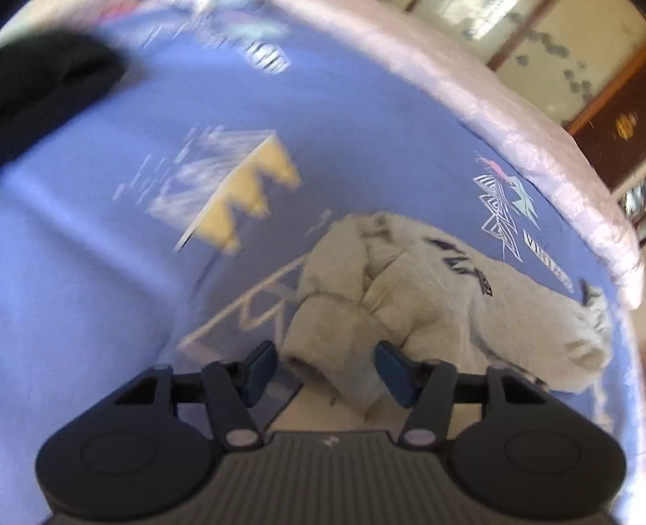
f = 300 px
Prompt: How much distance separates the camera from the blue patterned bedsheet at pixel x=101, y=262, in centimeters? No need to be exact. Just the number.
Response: 13

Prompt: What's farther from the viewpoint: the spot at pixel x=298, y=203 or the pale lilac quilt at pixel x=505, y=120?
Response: pale lilac quilt at pixel x=505, y=120

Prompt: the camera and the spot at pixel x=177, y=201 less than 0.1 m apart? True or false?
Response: False

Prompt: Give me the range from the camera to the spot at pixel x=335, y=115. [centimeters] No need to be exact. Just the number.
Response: 31

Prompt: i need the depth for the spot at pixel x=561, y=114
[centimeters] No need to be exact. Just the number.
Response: 139

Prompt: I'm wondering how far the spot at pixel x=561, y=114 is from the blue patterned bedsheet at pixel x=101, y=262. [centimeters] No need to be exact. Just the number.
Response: 242

